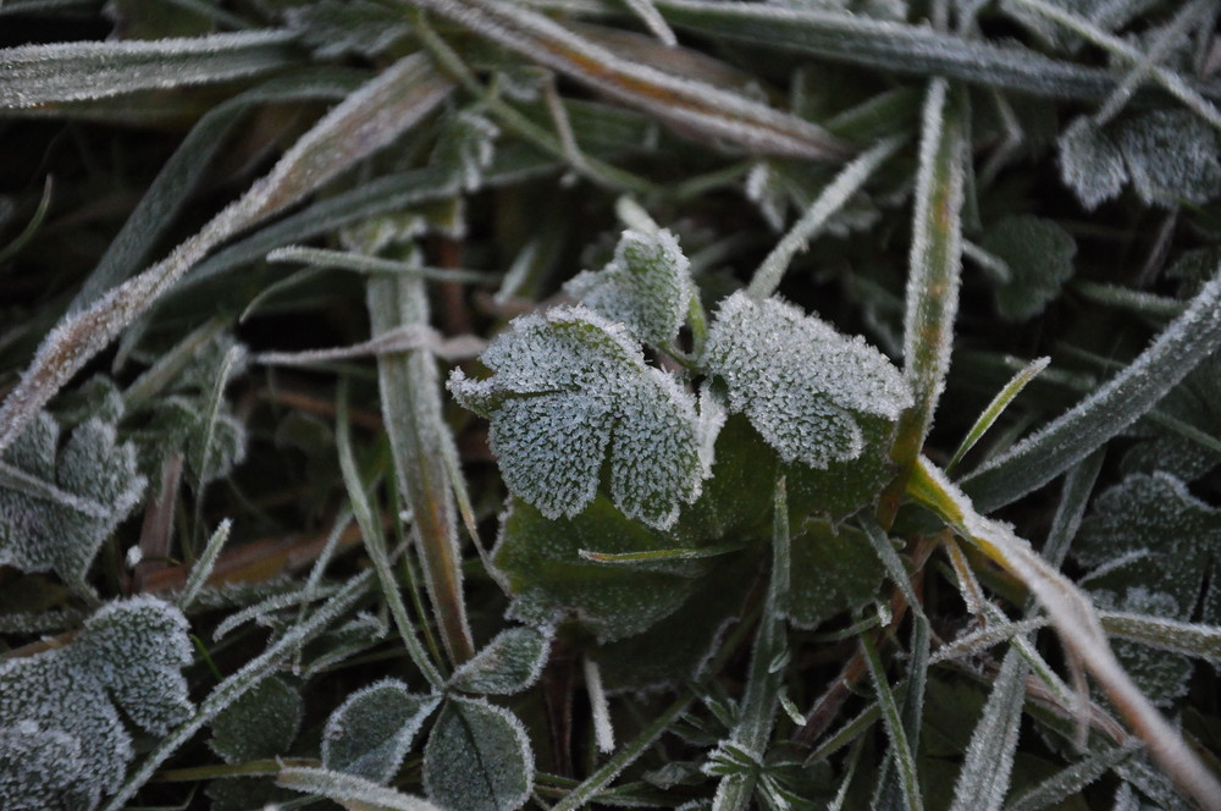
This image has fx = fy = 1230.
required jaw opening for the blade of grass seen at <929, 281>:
0.6 centimetres
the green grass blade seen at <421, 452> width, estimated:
0.7 centimetres
